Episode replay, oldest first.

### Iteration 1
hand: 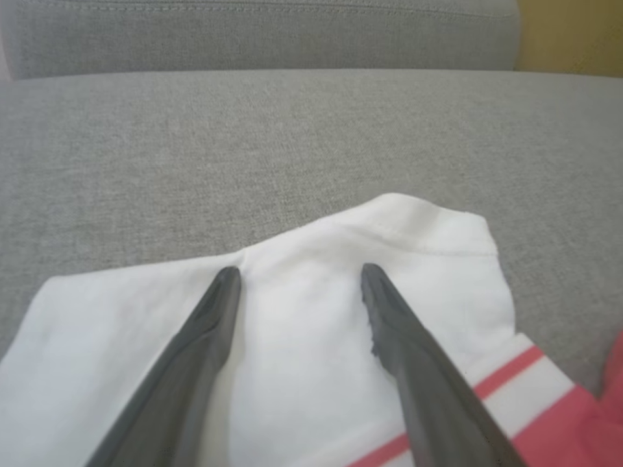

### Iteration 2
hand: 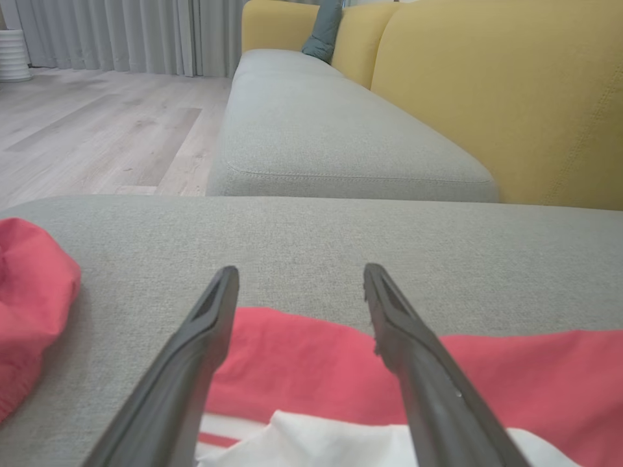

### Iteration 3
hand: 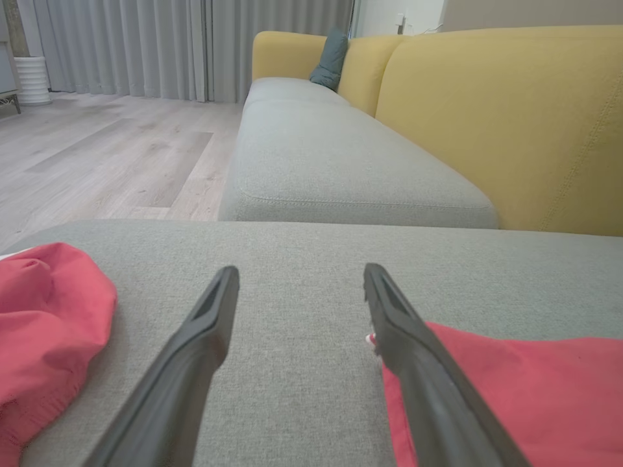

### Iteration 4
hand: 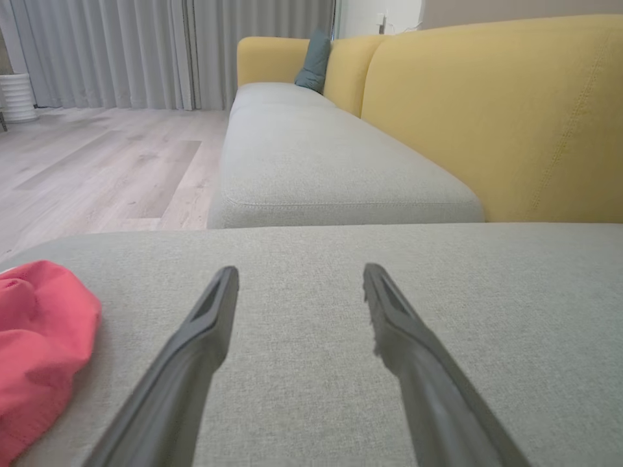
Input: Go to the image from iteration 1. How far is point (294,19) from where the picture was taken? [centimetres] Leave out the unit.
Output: 28.5
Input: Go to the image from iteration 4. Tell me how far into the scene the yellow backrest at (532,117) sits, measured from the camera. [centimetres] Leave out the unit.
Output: 60.6
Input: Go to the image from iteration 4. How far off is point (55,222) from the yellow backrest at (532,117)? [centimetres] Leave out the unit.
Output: 146.8
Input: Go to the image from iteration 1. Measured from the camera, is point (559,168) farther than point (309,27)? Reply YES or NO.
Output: NO
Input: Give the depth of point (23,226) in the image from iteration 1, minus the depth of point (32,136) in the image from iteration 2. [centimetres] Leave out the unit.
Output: -135.0
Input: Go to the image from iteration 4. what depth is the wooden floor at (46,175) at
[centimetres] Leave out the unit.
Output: 151.6
